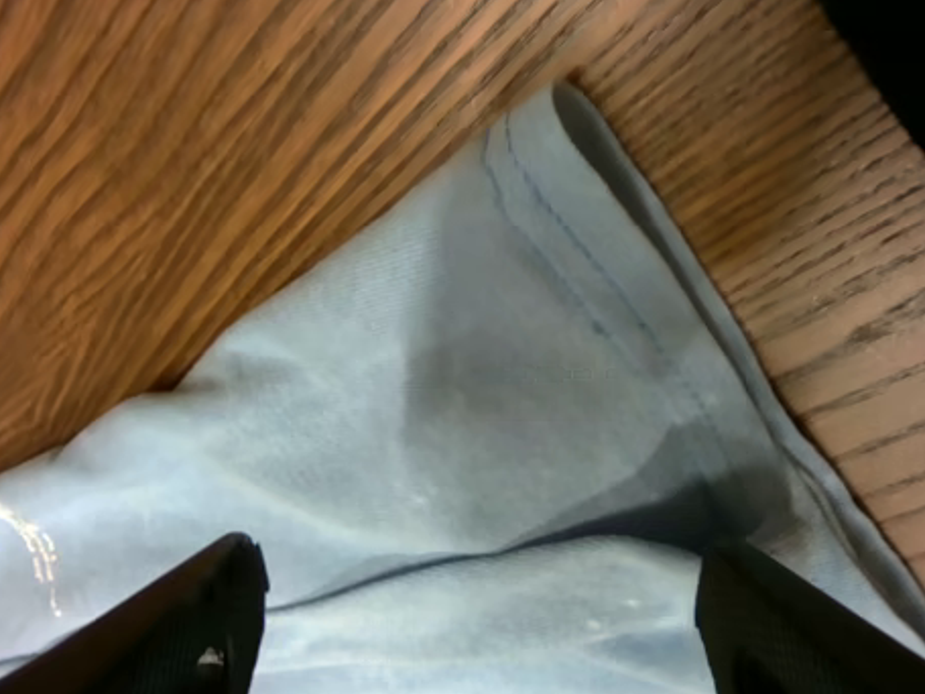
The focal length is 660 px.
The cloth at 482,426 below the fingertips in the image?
no
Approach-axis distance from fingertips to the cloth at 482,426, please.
5.3 centimetres
